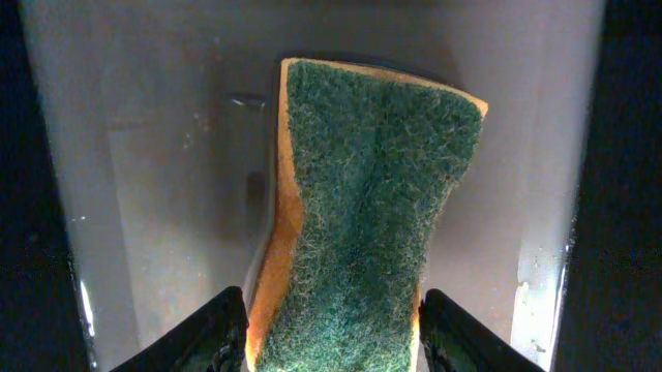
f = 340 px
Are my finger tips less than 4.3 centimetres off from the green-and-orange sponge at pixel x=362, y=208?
yes
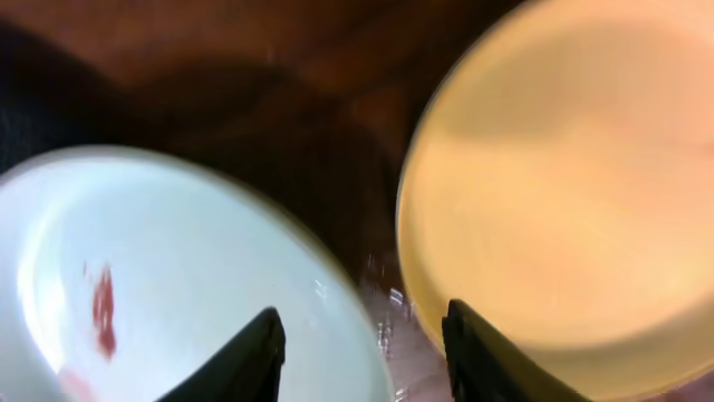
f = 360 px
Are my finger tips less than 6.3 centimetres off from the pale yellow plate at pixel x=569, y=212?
no
